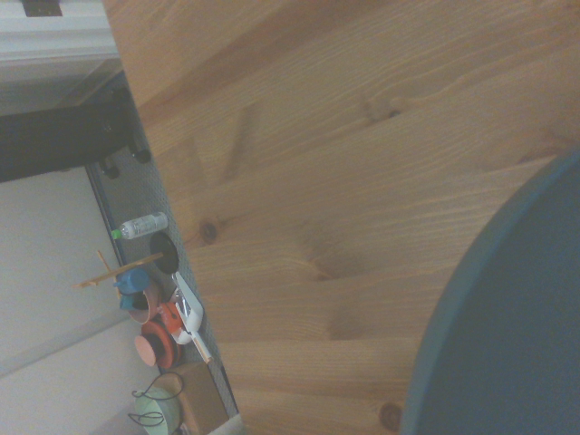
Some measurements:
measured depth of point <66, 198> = 187.2 cm
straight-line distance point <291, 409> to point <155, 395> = 148.6 cm
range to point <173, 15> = 43.3 cm
